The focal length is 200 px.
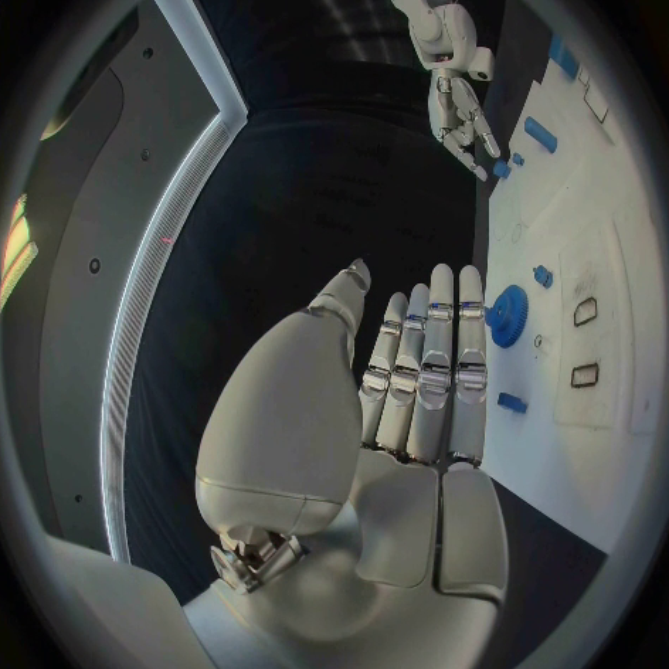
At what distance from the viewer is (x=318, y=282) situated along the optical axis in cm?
59.1

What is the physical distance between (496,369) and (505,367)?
1.8cm

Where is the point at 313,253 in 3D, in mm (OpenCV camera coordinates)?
(-67, -211, 609)

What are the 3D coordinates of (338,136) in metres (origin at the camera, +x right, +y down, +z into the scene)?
(0.013, -0.681, 0.671)

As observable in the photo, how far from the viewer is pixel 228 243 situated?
0.720m

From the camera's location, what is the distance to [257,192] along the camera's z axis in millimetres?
728

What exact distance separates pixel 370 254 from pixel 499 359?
1.462ft

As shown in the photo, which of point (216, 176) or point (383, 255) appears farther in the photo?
point (216, 176)

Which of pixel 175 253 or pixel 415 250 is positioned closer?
pixel 415 250

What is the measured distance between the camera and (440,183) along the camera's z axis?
1.960ft

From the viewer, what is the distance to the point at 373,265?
0.570 meters

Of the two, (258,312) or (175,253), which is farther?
(175,253)

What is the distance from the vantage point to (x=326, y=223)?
61.4 cm

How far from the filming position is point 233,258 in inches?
27.48

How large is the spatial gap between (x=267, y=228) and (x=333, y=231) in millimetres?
269

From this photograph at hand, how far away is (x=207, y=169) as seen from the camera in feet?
2.903

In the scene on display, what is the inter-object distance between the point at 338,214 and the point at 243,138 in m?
0.895

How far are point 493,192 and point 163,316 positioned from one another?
1.314m

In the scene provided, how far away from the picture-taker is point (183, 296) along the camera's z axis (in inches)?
29.72

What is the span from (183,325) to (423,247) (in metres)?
0.996

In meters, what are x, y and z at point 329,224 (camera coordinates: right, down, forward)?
(-0.017, -0.293, 0.610)
